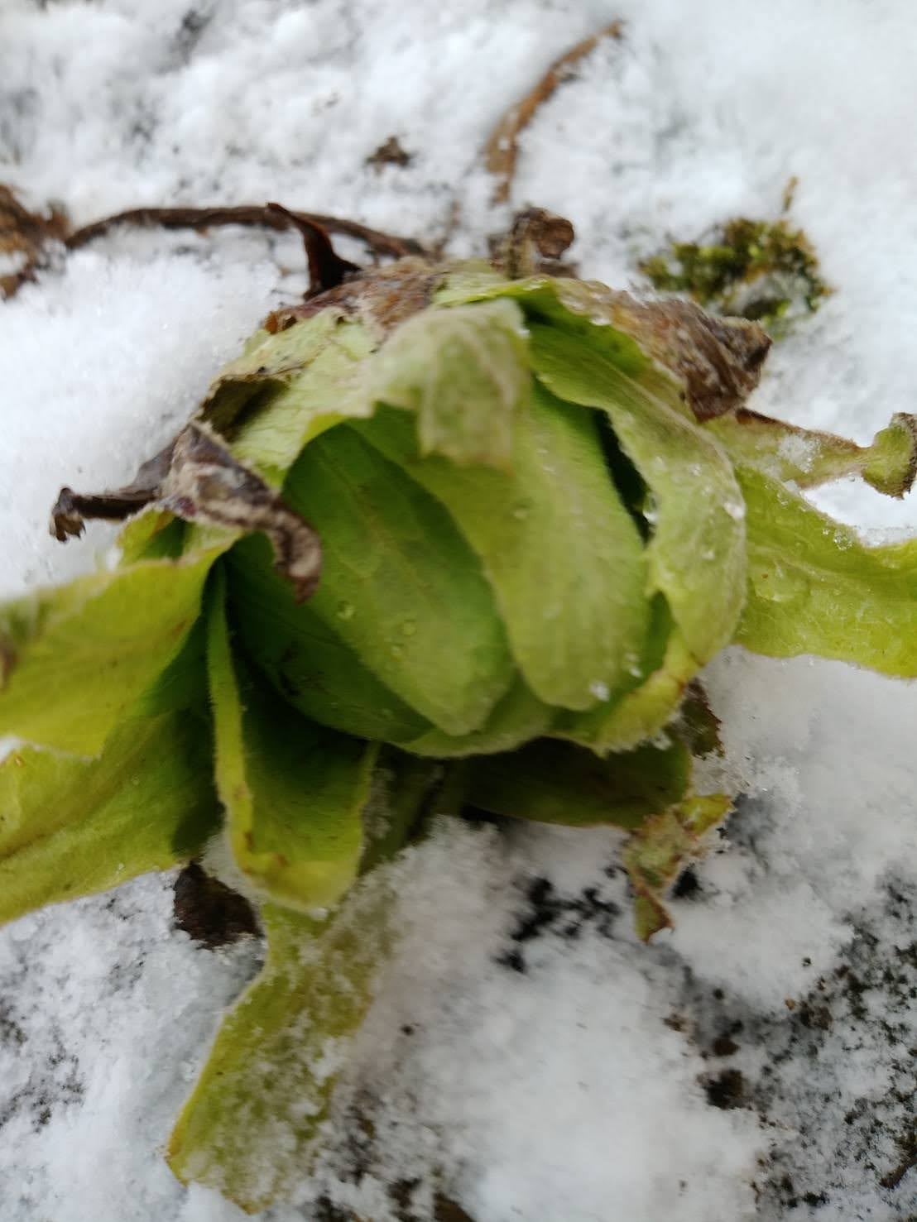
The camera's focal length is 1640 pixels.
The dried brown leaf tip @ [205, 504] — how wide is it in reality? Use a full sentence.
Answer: The dried brown leaf tip @ [205, 504] is approximately 1.3cm in width.
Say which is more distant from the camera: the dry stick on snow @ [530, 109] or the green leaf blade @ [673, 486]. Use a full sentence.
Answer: From the camera's viewpoint, the farther of the dry stick on snow @ [530, 109] and the green leaf blade @ [673, 486] is the dry stick on snow.
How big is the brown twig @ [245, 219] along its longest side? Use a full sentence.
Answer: Tip to tip, the brown twig @ [245, 219] measures about 7.3cm.
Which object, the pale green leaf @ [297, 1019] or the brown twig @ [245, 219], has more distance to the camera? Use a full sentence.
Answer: Ranking the pale green leaf @ [297, 1019] and the brown twig @ [245, 219] by depth, the farther comes out as the brown twig.
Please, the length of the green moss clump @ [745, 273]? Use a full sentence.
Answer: The longest visible dimension of the green moss clump @ [745, 273] is 3.8cm.
